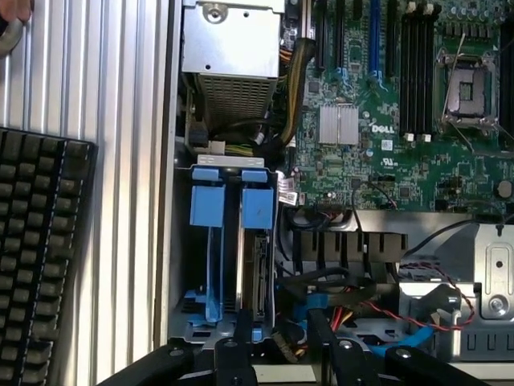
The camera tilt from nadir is 3°.
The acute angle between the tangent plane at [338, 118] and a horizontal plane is 2°.
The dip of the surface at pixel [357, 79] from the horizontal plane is 3°.
